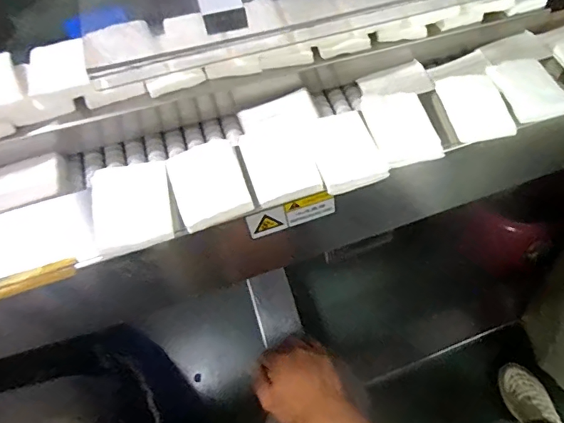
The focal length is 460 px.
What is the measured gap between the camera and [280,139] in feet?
1.844

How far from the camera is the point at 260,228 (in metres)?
0.543

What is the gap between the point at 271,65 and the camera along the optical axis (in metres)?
0.634

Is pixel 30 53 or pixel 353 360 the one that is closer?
pixel 30 53

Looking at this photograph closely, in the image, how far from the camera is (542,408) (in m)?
1.121

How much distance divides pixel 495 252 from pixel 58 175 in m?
1.144

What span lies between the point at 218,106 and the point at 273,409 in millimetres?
415

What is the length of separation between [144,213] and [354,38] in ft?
1.188

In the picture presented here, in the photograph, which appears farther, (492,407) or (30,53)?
(492,407)

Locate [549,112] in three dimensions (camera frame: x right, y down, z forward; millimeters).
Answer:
(339, -125, 535)

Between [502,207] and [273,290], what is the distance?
687mm

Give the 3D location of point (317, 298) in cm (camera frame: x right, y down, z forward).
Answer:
(11.1, 24.8, 134.9)

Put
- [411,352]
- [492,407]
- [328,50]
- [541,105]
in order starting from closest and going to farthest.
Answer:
[541,105] < [328,50] < [492,407] < [411,352]

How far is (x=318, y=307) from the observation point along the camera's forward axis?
1.352 meters

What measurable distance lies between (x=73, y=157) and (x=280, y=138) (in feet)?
0.951

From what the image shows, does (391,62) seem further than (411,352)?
No

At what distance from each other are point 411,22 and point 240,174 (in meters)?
0.337

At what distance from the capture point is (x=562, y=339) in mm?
969

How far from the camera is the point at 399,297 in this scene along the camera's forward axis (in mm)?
1380

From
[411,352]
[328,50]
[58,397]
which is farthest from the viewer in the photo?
[411,352]

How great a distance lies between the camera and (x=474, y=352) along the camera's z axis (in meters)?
1.232

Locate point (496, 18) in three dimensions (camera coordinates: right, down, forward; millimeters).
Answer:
(331, -298, 654)

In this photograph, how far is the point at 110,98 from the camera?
0.614 metres
